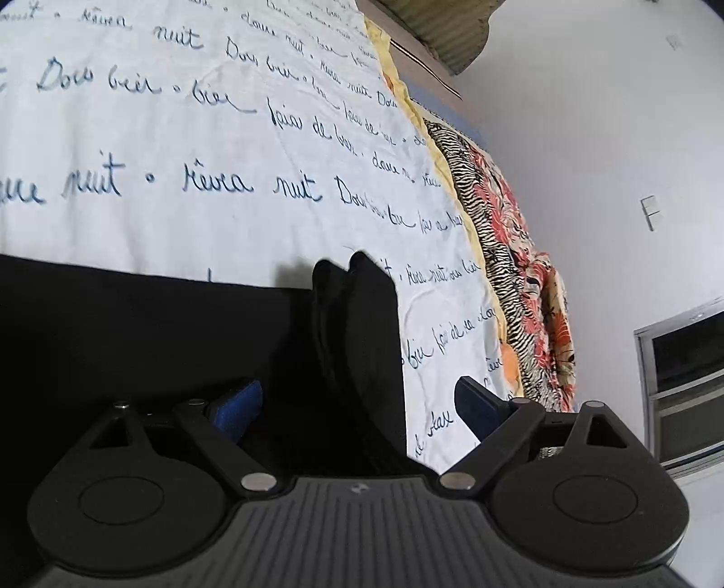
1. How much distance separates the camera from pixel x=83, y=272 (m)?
Pixel x=83, y=272 sits about 0.098 meters away.
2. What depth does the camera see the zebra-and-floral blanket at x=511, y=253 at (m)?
Looks like 0.761 meters.
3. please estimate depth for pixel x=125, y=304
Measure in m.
Depth: 0.111 meters.
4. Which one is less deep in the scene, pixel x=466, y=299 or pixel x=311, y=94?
Looks like pixel x=311, y=94.
